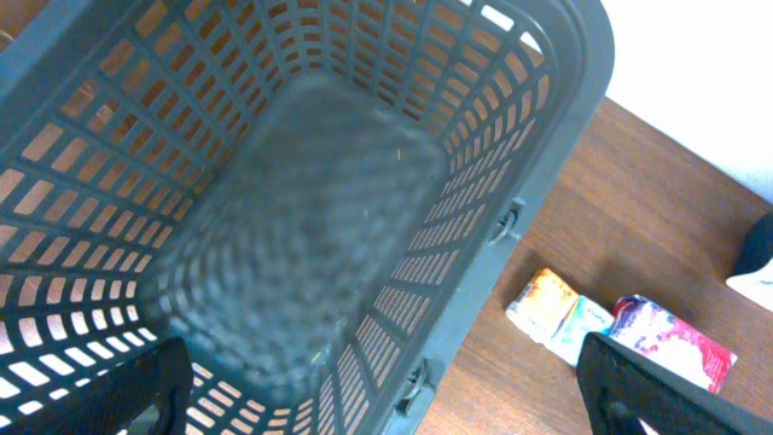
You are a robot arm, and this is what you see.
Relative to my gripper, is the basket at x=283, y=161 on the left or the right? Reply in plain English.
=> The basket lies to the gripper's left.
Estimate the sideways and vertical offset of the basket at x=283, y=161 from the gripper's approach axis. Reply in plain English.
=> Aligning the claw with the basket at x=283, y=161 in gripper coordinates takes 129 mm left and 76 mm down.
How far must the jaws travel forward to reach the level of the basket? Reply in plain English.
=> Counting only the direction the gripper points, the basket is ahead of the jaw tips by 391 mm.
